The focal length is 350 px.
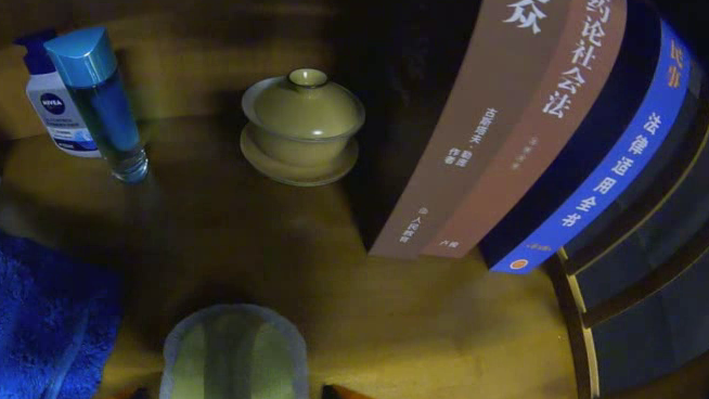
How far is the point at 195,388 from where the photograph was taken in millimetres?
124

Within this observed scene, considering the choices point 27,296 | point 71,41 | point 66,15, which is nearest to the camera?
point 27,296

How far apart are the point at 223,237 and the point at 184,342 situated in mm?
91

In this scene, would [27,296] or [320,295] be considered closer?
[27,296]

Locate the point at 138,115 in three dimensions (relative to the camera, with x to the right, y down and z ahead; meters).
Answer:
(-0.184, -0.095, 0.268)

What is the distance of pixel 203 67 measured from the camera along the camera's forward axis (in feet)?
0.812

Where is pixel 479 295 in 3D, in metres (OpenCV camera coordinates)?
(0.093, 0.071, 0.234)

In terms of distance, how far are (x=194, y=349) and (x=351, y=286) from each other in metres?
0.106

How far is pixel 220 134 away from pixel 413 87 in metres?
0.180

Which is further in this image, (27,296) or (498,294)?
(498,294)

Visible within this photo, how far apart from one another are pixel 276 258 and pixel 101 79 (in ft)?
0.540

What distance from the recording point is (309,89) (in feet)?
0.712

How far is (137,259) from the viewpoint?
0.190m

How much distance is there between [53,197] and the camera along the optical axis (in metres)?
0.204

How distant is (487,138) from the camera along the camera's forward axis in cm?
15.1

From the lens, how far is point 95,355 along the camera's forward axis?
0.132 m

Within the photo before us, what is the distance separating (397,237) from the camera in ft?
0.710
